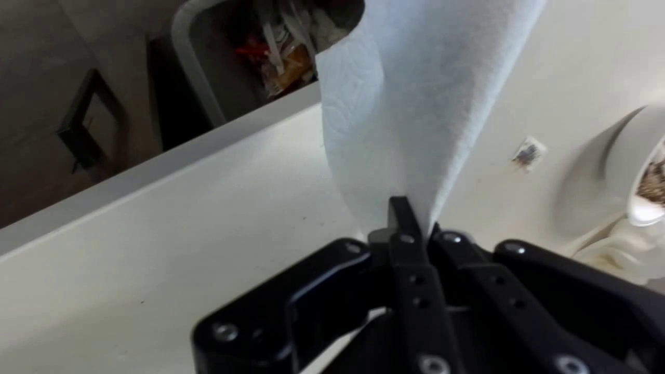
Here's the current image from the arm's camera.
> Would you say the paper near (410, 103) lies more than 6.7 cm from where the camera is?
yes
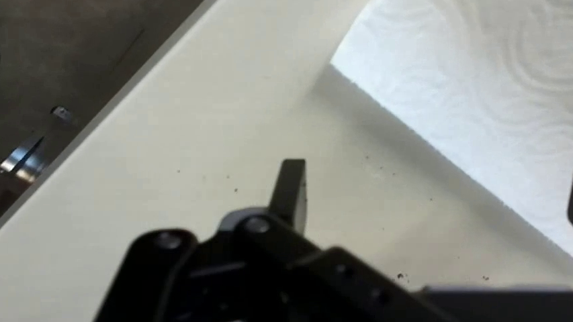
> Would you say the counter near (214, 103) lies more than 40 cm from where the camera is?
no
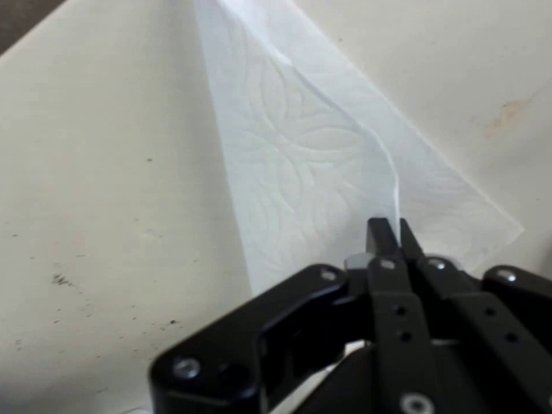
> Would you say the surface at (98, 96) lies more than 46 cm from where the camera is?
no
